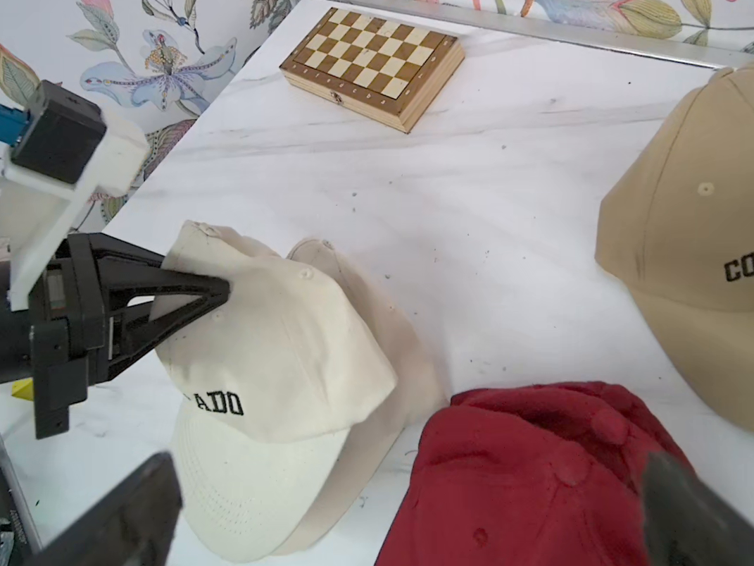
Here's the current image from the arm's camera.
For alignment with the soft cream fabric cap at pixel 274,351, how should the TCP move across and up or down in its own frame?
8.3 centimeters to the left / 11.0 centimeters down
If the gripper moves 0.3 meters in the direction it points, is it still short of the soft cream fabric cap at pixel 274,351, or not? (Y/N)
N
